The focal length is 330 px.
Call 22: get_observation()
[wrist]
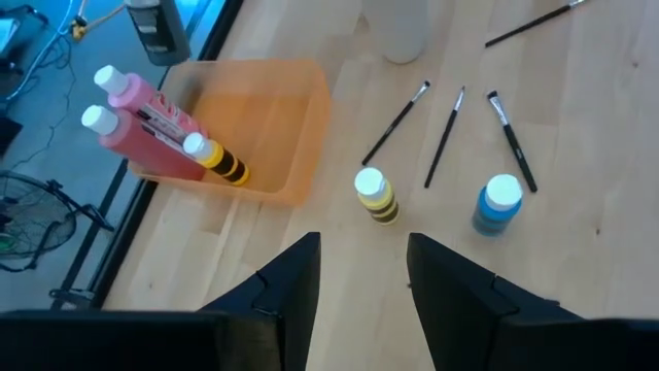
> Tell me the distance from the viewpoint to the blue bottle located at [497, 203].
About 10.5 in from the camera.
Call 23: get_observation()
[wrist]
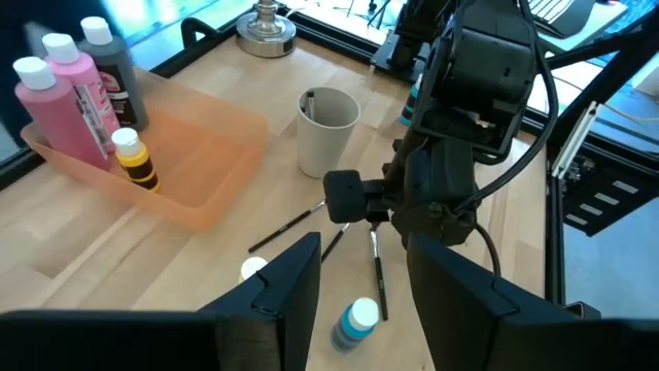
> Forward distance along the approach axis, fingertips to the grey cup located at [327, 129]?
12.9 in in the pointing direction.
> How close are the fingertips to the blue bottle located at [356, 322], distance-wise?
8.8 in.
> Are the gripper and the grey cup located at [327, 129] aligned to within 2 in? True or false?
true
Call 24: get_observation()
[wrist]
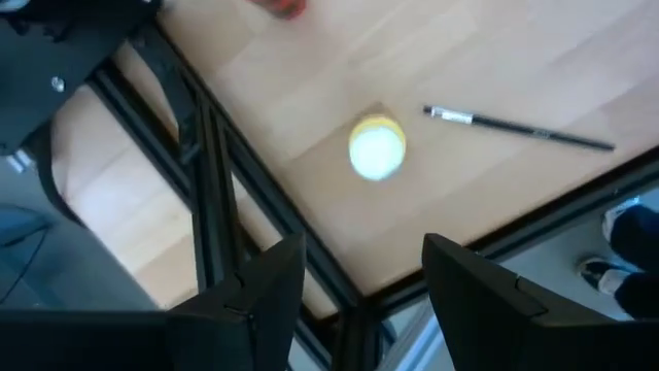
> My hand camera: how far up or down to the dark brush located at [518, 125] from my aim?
The dark brush located at [518, 125] is 0.6 in up.
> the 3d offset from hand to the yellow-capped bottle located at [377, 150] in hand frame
The yellow-capped bottle located at [377, 150] is 0.5 in right, 0.6 in up and 2.7 in forward.
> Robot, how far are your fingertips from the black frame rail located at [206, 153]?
About 6.0 in.
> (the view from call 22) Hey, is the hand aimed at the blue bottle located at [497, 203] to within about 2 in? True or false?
false
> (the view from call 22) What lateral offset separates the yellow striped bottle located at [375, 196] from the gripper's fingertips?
Looks like 1.1 in right.
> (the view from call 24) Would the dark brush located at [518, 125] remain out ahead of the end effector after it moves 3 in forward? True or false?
true
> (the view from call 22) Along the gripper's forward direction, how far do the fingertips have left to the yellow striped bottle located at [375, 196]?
7.5 in in the pointing direction.
